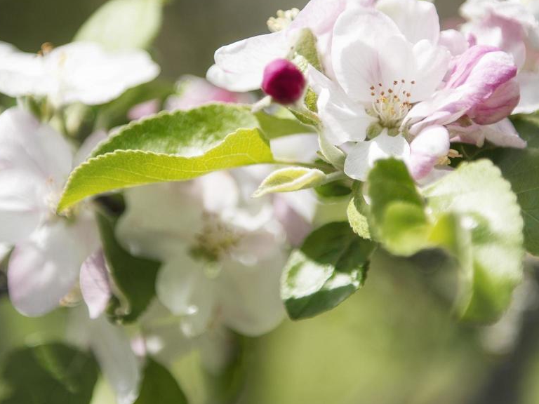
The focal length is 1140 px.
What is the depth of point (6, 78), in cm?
22.7
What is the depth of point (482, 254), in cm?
17.4
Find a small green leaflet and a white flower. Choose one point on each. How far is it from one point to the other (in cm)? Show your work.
Small green leaflet: pixel (170, 150), depth ≈ 20.0 cm
White flower: pixel (25, 207), depth ≈ 22.0 cm
Offset across the image ≈ 3.2 cm
Depth offset = 22.0 - 20.0 = 2.0 cm
Distance = √(offset across the image² + depth offset²) = √(3.2² + 2.0²) = 3.8 cm
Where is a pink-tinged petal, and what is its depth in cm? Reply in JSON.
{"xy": [46, 268], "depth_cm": 21.9}
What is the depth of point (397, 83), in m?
0.201
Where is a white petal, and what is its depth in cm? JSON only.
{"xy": [97, 72], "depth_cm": 23.4}
